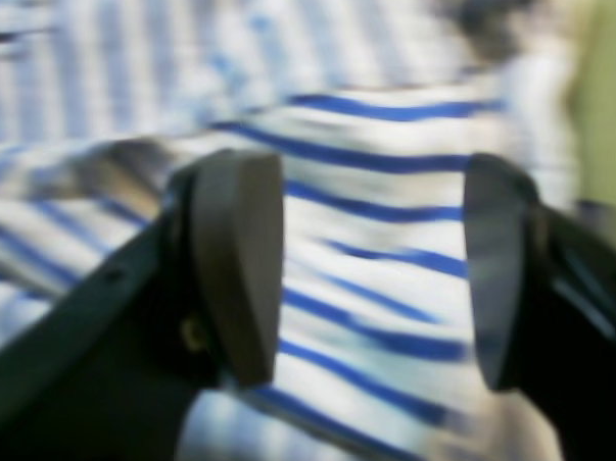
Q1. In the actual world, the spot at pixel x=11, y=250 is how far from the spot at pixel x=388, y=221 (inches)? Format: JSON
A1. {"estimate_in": 5.4}

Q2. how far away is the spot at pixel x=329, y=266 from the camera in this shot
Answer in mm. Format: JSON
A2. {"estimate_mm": 190}

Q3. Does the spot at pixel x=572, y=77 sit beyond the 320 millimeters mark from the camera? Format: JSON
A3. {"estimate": false}

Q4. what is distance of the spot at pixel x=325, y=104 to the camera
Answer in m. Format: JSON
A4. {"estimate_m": 0.185}

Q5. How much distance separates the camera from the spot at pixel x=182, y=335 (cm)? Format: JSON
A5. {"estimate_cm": 9.0}

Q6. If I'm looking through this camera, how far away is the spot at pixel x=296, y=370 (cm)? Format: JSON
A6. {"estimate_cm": 17.7}

